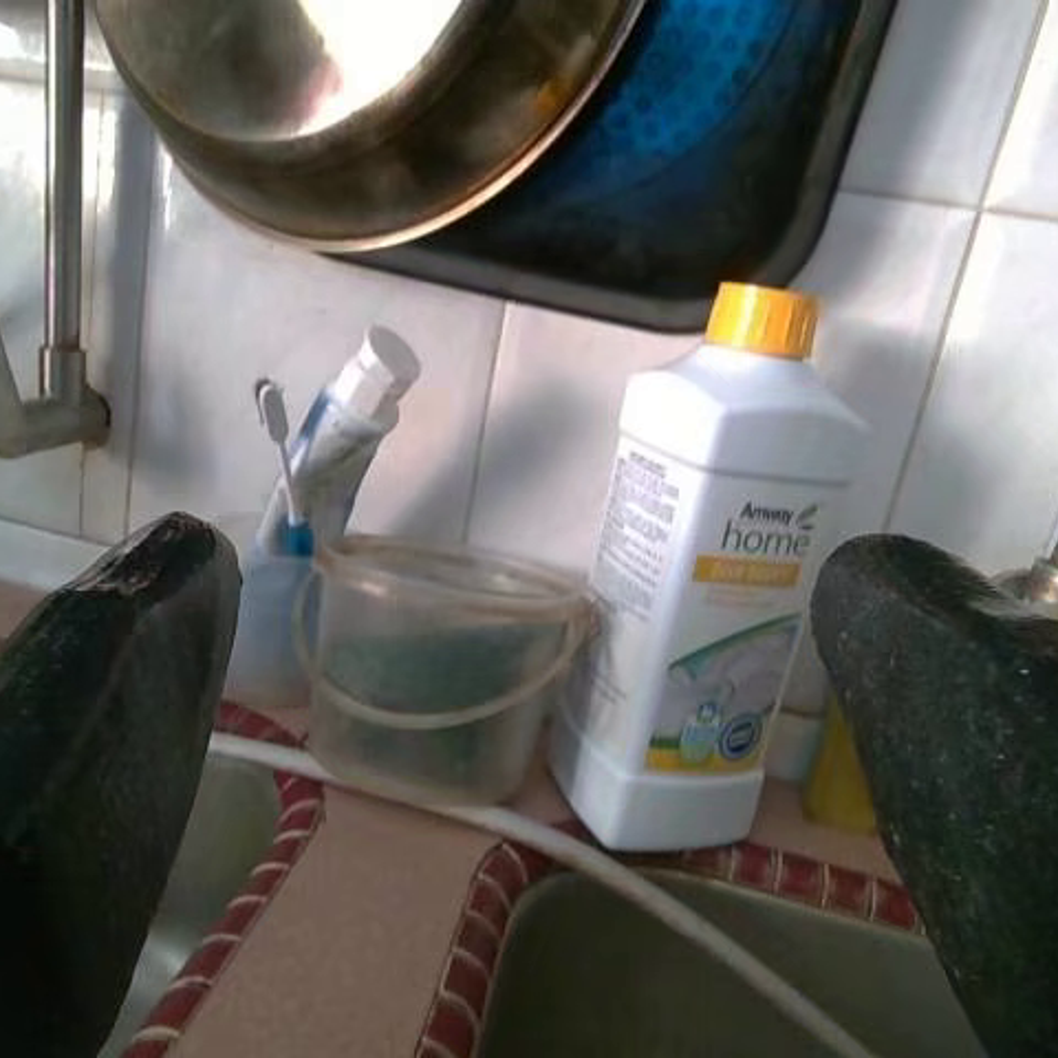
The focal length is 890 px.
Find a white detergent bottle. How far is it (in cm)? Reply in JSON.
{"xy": [715, 594], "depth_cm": 33.4}
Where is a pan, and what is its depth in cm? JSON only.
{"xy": [386, 111], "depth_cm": 33.2}
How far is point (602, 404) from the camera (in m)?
0.426
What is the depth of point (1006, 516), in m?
0.395
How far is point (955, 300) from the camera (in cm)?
38.2
